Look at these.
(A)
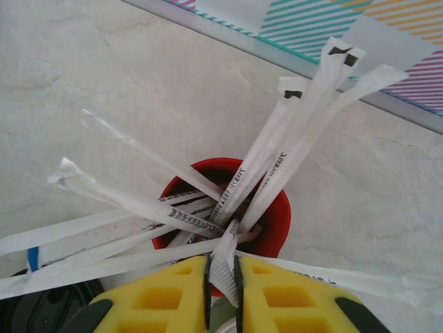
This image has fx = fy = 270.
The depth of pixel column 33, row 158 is 293mm.
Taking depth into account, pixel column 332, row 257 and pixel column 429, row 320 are 135mm apart.
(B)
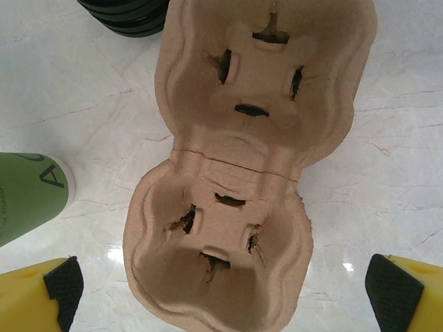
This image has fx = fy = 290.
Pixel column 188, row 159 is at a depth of 164mm.
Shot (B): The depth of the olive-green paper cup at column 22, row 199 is 212mm.
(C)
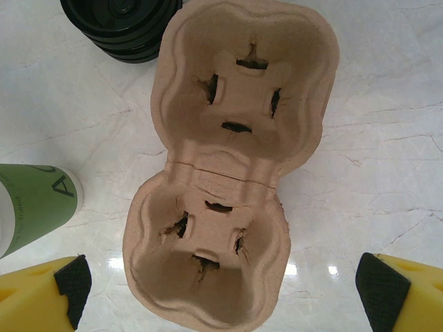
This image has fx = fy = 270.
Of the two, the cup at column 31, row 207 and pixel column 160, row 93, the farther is the cup at column 31, row 207.
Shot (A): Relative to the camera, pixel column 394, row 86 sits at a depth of 346mm.
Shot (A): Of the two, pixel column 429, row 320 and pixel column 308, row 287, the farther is pixel column 429, row 320.
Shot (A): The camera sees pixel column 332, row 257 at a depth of 310mm.
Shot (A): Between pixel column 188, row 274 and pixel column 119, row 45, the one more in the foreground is pixel column 188, row 274.
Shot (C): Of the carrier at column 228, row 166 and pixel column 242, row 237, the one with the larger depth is pixel column 242, row 237.
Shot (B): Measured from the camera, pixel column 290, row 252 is 158mm away.
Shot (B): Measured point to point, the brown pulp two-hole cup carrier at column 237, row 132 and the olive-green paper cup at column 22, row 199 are 171mm apart.
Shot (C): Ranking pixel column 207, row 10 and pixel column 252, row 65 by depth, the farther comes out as pixel column 252, row 65.
